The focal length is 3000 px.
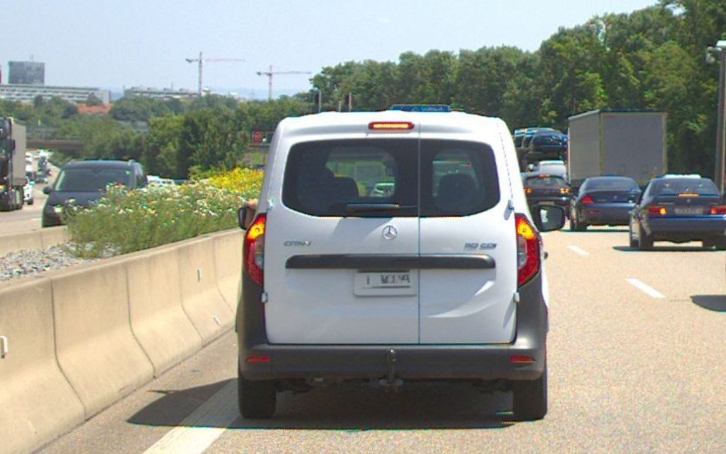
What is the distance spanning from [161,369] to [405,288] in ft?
12.0

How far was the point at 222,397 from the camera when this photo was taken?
18.2 meters

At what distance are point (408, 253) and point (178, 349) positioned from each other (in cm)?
496

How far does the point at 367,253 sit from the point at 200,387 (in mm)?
3096

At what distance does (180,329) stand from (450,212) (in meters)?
5.61

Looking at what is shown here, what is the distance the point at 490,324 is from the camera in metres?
16.3

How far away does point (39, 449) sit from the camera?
48.6 feet

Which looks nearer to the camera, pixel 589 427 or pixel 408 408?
pixel 589 427

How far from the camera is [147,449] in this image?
49.7 ft

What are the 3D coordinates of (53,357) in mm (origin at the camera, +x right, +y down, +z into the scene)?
(-1667, 699, 16316)

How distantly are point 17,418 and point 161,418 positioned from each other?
2.28 metres

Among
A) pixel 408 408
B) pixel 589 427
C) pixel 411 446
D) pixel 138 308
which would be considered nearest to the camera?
pixel 411 446

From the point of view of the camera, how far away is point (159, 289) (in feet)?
68.9

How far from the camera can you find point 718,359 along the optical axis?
71.3 feet

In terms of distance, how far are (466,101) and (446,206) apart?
78 centimetres

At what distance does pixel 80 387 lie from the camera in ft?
54.3

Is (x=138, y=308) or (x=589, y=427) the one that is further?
(x=138, y=308)

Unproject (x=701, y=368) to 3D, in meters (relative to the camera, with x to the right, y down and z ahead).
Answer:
(2.36, 0.98, 20.78)

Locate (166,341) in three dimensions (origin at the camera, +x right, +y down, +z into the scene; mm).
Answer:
(-1348, 782, 20764)

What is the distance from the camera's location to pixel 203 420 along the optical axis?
16.8 metres

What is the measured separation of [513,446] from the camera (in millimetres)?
15325

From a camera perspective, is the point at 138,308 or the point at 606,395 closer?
the point at 606,395

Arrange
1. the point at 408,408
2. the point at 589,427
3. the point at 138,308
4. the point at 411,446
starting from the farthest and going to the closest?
the point at 138,308, the point at 408,408, the point at 589,427, the point at 411,446
